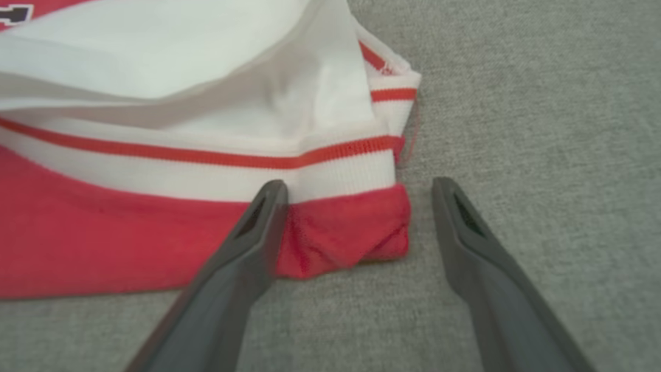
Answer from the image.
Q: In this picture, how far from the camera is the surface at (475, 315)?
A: around 76 mm
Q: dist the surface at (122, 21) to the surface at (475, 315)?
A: around 123 mm
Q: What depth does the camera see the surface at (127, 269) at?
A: around 102 mm
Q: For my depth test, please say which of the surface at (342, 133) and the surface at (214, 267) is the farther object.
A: the surface at (342, 133)
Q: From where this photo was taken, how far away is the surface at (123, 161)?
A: around 106 mm
